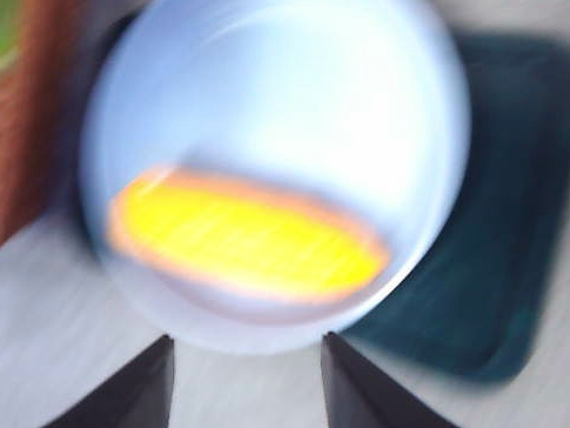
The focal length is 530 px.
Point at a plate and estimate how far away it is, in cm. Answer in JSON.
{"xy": [296, 84], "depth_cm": 27.9}
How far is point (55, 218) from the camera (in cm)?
35.6
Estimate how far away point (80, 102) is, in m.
0.351
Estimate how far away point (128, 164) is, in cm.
30.9
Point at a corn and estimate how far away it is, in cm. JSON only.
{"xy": [249, 236], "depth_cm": 24.4}
